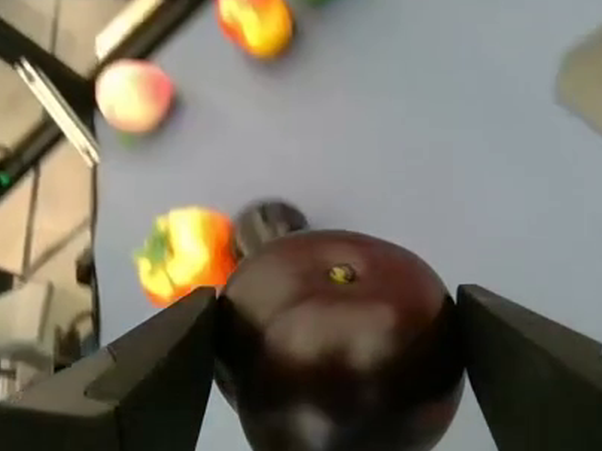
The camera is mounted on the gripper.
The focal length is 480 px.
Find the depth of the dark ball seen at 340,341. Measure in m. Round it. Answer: Roughly 0.09 meters.
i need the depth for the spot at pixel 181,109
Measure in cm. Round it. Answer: Roughly 52 centimeters.
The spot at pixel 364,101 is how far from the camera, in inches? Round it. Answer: Roughly 15 inches.
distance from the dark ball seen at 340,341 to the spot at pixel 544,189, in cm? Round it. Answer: Roughly 22 centimeters.
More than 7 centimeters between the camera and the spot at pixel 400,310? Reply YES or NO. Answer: YES.
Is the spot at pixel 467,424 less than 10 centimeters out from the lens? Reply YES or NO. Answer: NO.
